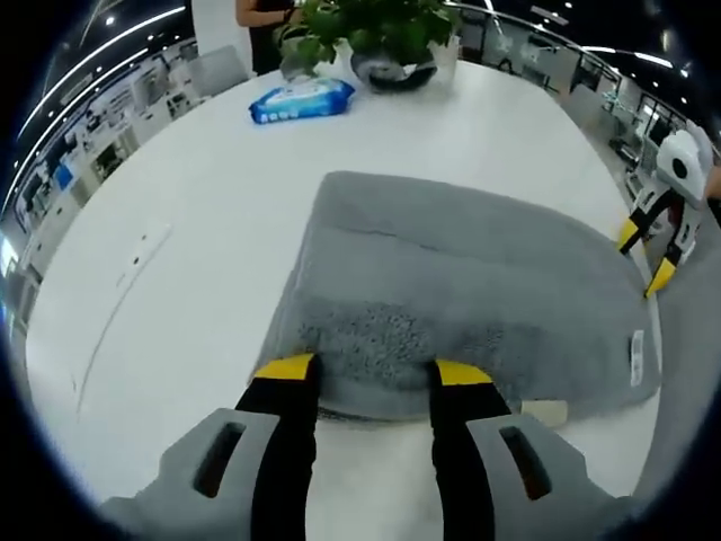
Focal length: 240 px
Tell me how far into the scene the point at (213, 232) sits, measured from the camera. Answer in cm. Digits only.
19.0

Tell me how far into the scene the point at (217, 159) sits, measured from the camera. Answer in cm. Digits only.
27.5

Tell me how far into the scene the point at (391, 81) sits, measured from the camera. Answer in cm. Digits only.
38.0

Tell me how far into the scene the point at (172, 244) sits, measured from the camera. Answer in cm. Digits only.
18.5

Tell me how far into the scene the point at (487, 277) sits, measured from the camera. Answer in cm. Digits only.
13.7

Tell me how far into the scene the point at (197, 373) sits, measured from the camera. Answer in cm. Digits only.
11.9

